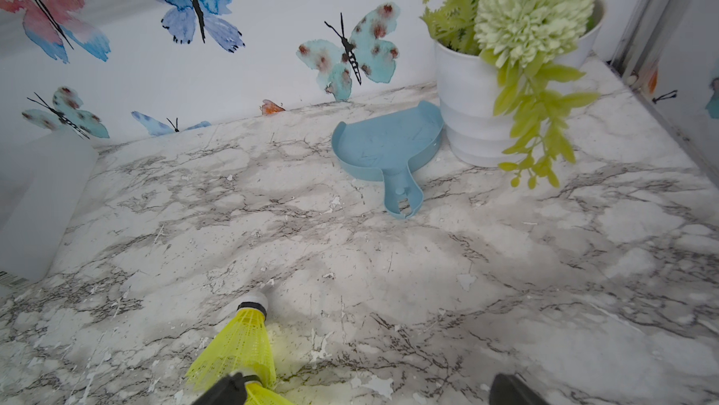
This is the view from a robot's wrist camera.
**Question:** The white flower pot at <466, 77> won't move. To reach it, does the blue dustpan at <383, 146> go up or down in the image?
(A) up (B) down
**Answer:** A

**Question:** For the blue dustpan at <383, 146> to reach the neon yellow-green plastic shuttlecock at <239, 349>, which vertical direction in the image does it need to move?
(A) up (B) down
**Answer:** B

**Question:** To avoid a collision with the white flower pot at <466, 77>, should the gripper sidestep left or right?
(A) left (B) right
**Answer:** A

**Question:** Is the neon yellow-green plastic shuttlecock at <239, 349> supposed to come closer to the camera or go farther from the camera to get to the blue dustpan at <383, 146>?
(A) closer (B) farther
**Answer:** B

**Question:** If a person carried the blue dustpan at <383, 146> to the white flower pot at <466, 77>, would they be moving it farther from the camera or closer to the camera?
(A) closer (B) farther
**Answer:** A

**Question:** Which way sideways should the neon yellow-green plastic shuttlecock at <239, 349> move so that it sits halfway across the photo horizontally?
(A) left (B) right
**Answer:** B

